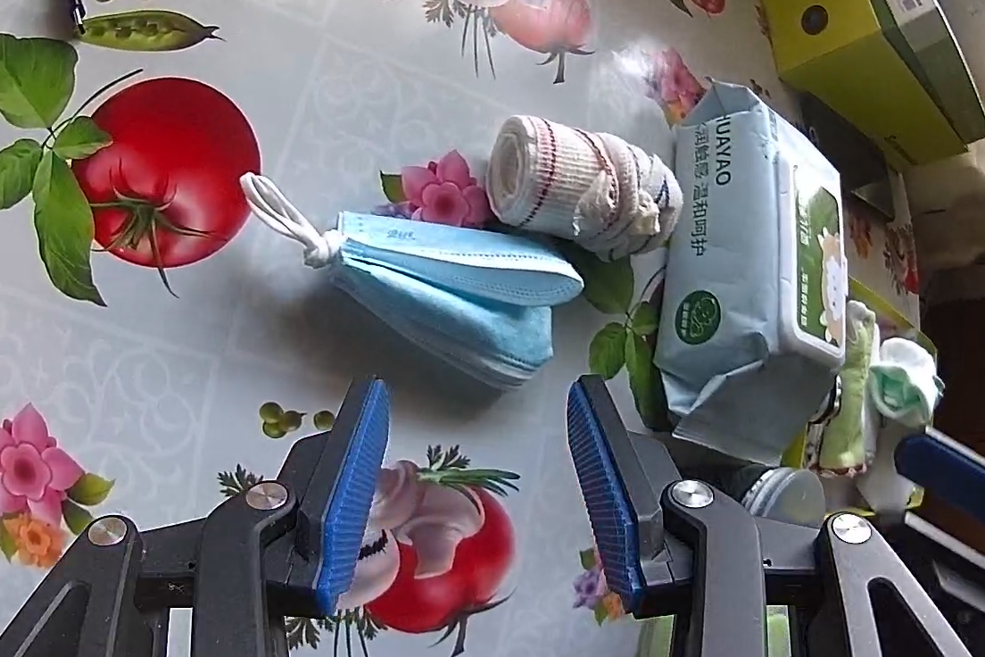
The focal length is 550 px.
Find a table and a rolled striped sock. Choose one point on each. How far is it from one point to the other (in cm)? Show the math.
Table: at (263, 151), depth ≈ 18.2 cm
Rolled striped sock: at (580, 192), depth ≈ 19.4 cm
Offset in the image plane ≈ 11.3 cm
Depth offset = 19.4 - 18.2 = 1.2 cm
Straight-line distance = sqrt(offset in the image plane^2 + depth offset^2) = sqrt(11.3^2 + 1.2^2) = 11.4 cm
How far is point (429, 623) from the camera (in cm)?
17.7
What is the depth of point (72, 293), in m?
0.144
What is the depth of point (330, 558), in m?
0.071
